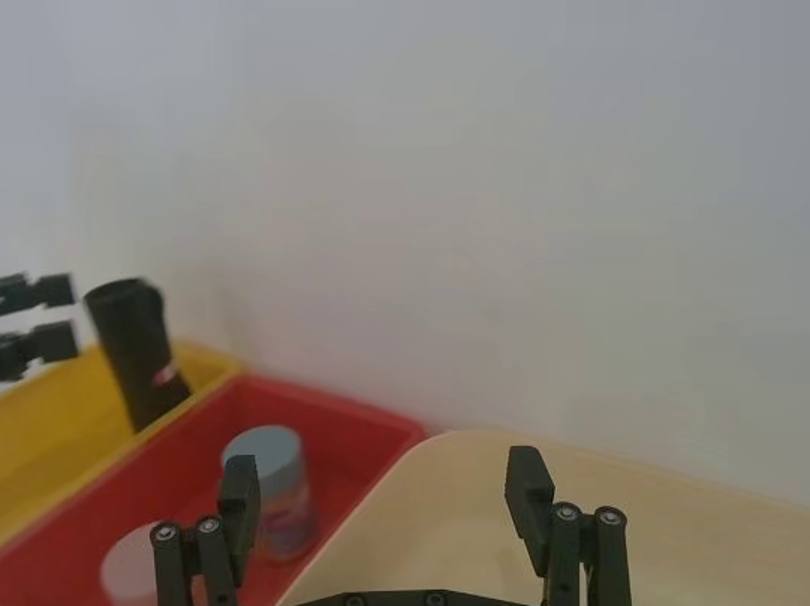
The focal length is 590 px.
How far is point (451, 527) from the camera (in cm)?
39.2
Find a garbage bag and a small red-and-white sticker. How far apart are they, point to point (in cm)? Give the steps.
Garbage bag: at (135, 349), depth ~ 42.5 cm
Small red-and-white sticker: at (165, 376), depth ~ 44.8 cm
Gap across the image ~ 2.5 cm
Depth gap = 44.8 - 42.5 = 2.3 cm
Distance = sqrt(gap across the image**2 + depth gap**2) = sqrt(2.5**2 + 2.3**2) = 3.4 cm
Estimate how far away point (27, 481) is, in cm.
49.9
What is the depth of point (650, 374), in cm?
31.0
